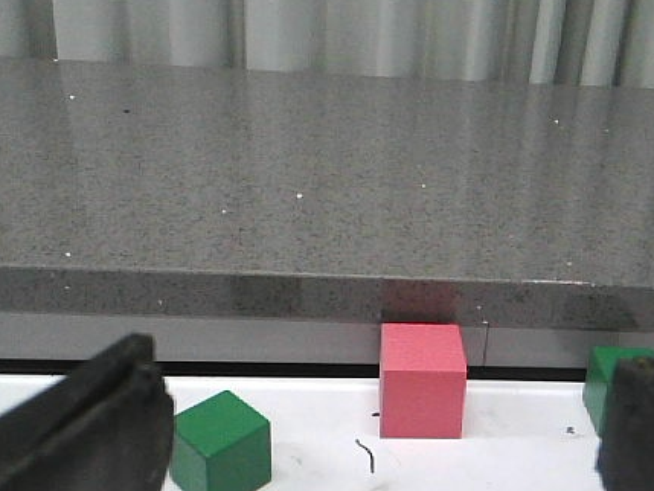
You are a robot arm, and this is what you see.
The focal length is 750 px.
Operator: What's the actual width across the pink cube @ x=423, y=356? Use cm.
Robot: about 6.0 cm
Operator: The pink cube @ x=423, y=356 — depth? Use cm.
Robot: about 53.5 cm
